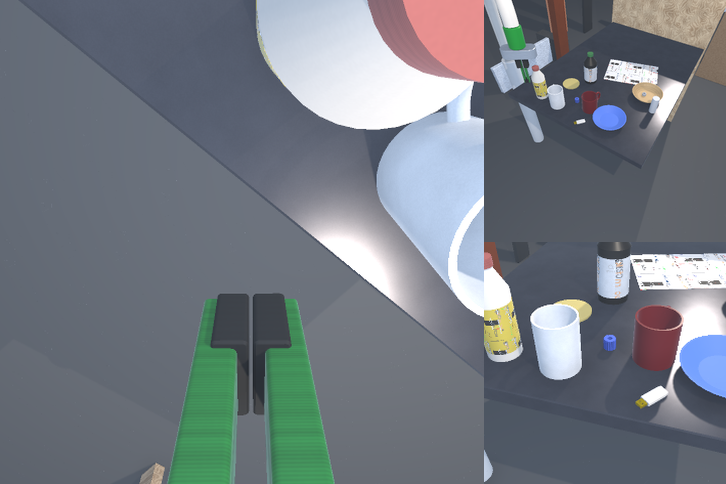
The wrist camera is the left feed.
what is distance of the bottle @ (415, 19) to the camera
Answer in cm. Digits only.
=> 4.1
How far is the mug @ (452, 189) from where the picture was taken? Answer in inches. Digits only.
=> 5.5
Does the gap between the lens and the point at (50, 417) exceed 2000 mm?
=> No
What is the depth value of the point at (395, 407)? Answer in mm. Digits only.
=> 1414
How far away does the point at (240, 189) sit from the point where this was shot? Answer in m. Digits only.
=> 1.043
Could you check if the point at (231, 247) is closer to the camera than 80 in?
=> Yes
